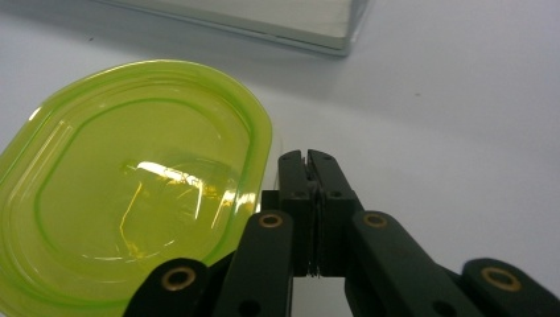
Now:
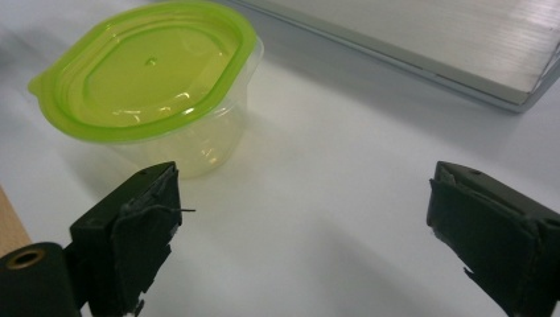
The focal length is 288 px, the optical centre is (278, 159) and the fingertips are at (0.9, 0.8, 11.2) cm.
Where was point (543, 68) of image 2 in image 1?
[348, 14]
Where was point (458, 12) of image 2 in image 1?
out of view
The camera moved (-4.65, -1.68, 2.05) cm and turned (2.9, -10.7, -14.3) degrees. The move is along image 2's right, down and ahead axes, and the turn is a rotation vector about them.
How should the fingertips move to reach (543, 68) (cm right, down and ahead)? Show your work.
Match in image 1: (348, 14)
Lens distortion: small
Without the rotation = (348, 14) rotated by (-2.9, 10.7, 14.3) degrees = (440, 51)
Disparity in x = 440 − 543 = -103 px
Pixels from centre = 440 − 278 = 162 px
Depth = (focal length × move right − pixels from centre × move ahead) / disparity = (288 × (-4.65) − 162 × 2.05) / (-103) = (-1339.2 − 332.1) / (-103) = -1671.3 / (-103) = 16.2 cm
Right of the camera = (x − centre x) × depth / focal length = (543 − 278) × 16.2 / 288 = 14.9 cm
Down from the camera = (y − centre y) × depth / focal length = (68 − 159) × 16.2 / 288 = -5.1 cm
Offset = (right, down, depth) − fingertips = (14.9, -5.1, 16.2) − (0.9, 0.8, 11.2) = (14.0, -5.9, 5.0) cm
Would closing now pinch that exact spot? no
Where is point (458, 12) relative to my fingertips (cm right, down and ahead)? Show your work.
Match in image 1: out of view, so can't triangulate
Estimated depth ≈ 20.8 cm
Right of the camera ≈ 13.2 cm
Down from the camera ≈ -10.7 cm
Offset = (right, down, depth) − fingertips = (13.2, -10.7, 20.8) − (0.9, 0.8, 11.2) = (12.3, -11.5, 9.6) cm
Would closing now pinch that exact spot? no
